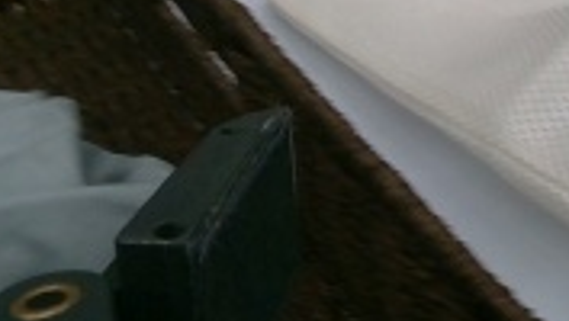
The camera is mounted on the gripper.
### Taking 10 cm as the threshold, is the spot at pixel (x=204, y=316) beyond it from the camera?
no

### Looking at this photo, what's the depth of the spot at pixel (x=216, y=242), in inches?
3.0 in

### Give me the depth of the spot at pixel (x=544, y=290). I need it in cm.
25.4 cm

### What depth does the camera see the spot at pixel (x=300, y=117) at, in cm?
18.7 cm

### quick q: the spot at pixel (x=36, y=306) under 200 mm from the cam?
yes

